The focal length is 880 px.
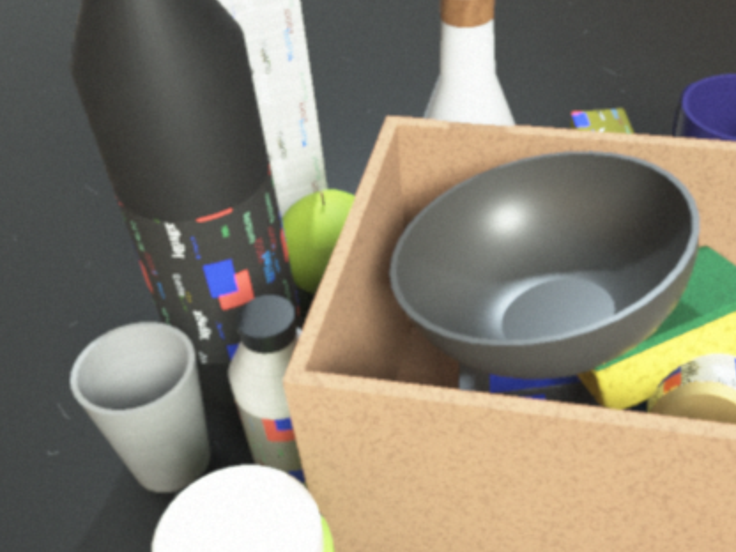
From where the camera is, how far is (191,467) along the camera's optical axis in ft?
1.74

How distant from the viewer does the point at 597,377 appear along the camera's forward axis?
16.61 inches

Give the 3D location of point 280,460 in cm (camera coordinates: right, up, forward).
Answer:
(-4.9, -10.5, 50.0)

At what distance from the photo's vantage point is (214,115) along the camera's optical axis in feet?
1.46

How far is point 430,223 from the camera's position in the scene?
1.539 feet

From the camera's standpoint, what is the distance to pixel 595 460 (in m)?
0.36

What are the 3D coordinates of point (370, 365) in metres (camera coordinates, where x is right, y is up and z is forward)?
(0.002, -0.051, 0.500)

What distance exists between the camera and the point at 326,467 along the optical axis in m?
0.41

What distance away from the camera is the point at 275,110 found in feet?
1.97

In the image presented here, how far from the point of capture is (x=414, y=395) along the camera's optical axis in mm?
359

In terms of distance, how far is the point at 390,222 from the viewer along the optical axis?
1.678 feet

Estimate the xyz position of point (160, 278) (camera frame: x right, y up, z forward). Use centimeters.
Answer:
(-11.9, -0.2, 51.7)
